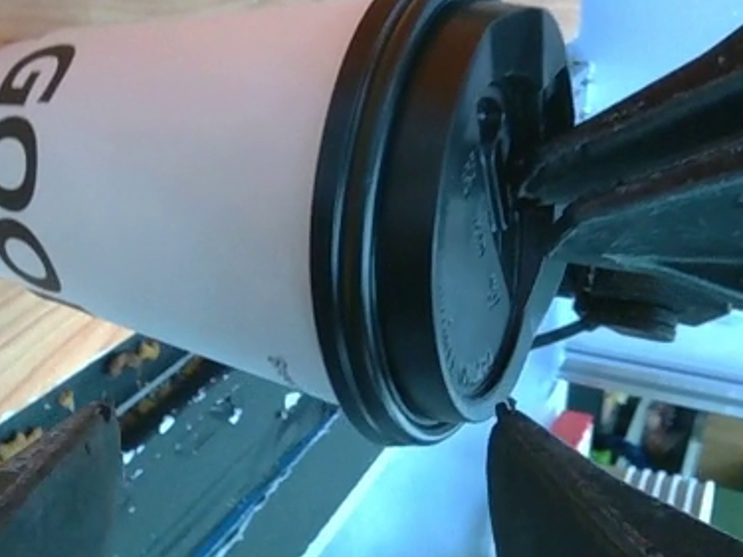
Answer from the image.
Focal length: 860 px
Planning a pinch grasp: is the cup at (228, 173) narrower than the 10 centimetres finger gap?
(A) No
(B) Yes
Answer:
(B)
Need to know how long the cup at (228, 173) is before moving on.
(A) 18.1 centimetres
(B) 11.7 centimetres
(C) 7.6 centimetres
Answer:
(B)
I'd like the distance from the camera to the black lid.
(A) 13.1 centimetres
(B) 19.9 centimetres
(C) 30.3 centimetres
Answer:
(A)
